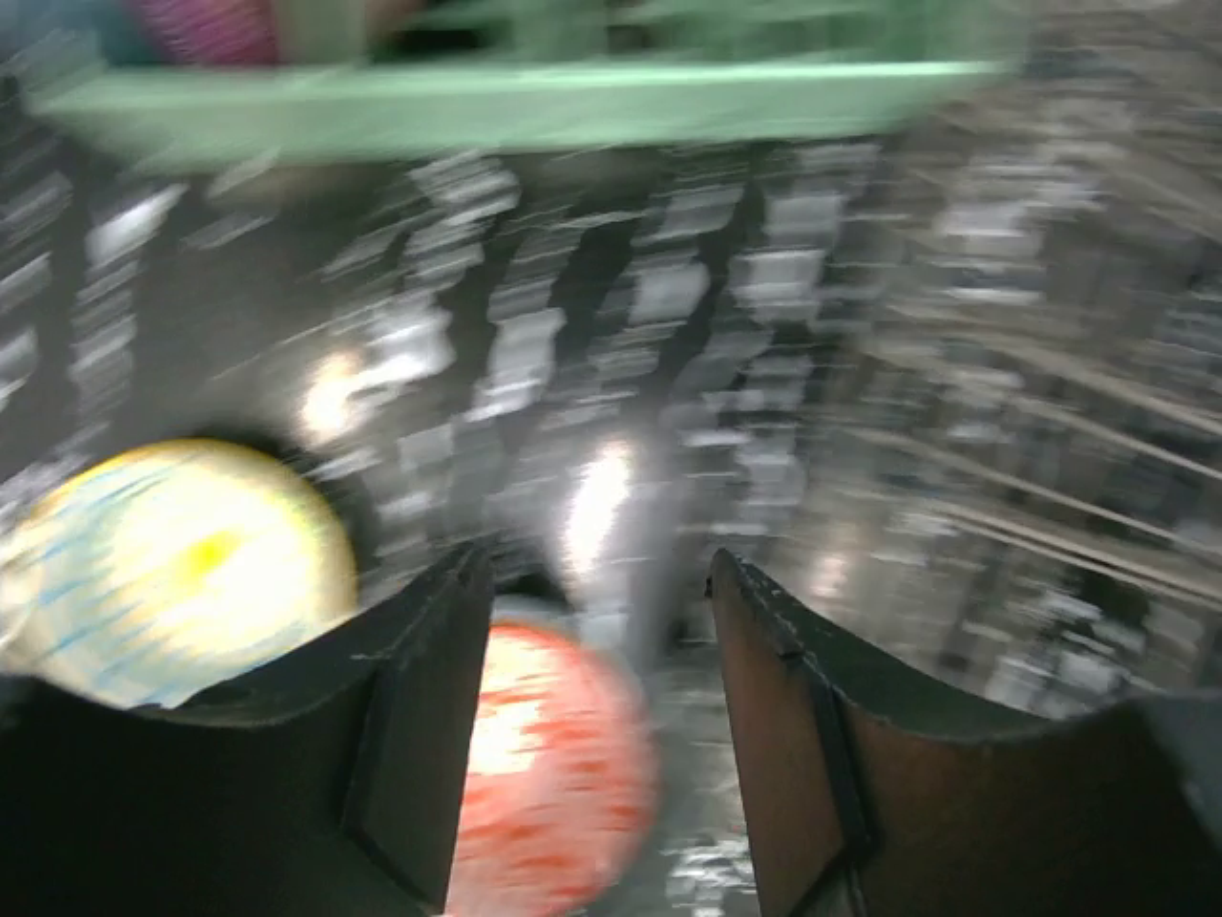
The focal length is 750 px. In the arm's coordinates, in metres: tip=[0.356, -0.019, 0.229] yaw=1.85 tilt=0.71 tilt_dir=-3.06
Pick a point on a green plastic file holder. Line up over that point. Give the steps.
Green plastic file holder: pixel (562, 75)
Where the gripper would land: (531, 429)
Gap right in the image ≈ 0.007 m
Gap up in the image ≈ 0.141 m
Image right, in the arm's axes = (cos(yaw), sin(yaw)) = (cos(1.85), sin(1.85)) = (-0.276, 0.961)
Image up, in the arm's axes = (-sin(yaw), cos(yaw)) = (-0.961, -0.276)
Move = gap right · image right + gap up · image up = 0.007 · (-0.276, 0.961) + 0.141 · (-0.961, -0.276) = (-0.137, -0.032) m
Target = tip + move = (0.356, -0.019) + (-0.137, -0.032) = (0.219, -0.051) m
Length of the move = √((-0.137)² + (-0.032)²) = 0.141 m
Lined up before the move (within 0.02 m)? 0.141 ≥ 0.02, so no
